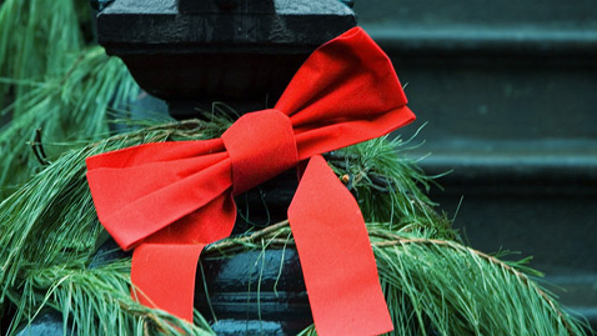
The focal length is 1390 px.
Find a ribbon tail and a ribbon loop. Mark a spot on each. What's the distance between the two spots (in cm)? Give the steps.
Ribbon tail: at (166, 276), depth ~ 104.8 cm
Ribbon loop: at (260, 148), depth ~ 110.3 cm
Offset across the image ~ 11.9 cm
Depth offset = 110.3 - 104.8 = 5.5 cm
Distance = sqrt(offset across the image**2 + depth offset**2) = sqrt(11.9**2 + 5.5**2) = 13.1 cm
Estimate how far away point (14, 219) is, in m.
1.162
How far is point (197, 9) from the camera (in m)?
1.098
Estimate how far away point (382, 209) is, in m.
1.208
